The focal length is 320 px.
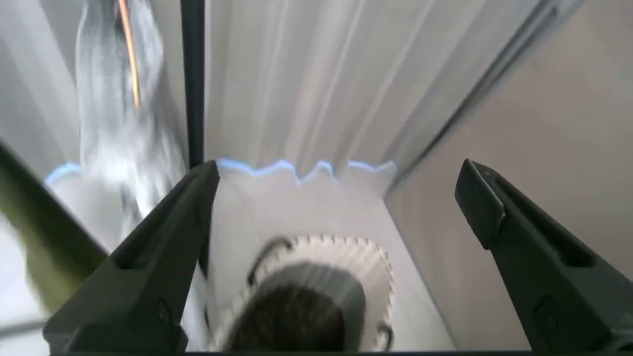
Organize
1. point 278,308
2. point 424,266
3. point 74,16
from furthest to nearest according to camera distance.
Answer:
point 424,266 > point 278,308 > point 74,16

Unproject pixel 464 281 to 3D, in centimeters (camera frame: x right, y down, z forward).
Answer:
(58.7, 39.9, 121.9)

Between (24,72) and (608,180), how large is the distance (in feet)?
5.326

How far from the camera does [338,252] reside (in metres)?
0.901

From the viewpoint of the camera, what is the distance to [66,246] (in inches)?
19.29

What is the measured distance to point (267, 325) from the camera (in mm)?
1059

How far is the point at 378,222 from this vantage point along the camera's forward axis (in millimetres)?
1540

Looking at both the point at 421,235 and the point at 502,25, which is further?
the point at 421,235

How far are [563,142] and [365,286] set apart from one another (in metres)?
0.713

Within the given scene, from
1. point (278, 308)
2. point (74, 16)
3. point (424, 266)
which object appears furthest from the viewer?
point (424, 266)

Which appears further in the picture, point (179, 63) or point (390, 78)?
point (390, 78)

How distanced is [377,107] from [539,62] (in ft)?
1.779

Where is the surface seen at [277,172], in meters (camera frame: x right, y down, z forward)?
(-0.170, -0.028, 1.526)

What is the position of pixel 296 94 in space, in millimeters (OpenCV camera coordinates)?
(-61, -308, 1168)

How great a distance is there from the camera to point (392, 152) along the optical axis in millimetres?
1677

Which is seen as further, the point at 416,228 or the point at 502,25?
the point at 416,228

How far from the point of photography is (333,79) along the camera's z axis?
109.1 cm

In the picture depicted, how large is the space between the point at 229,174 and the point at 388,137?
0.762 m

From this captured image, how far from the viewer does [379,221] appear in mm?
1547

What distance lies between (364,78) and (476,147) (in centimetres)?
49.2

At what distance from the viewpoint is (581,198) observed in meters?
0.869

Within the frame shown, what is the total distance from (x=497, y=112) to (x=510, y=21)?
1.059ft

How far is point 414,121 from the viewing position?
1.471 meters
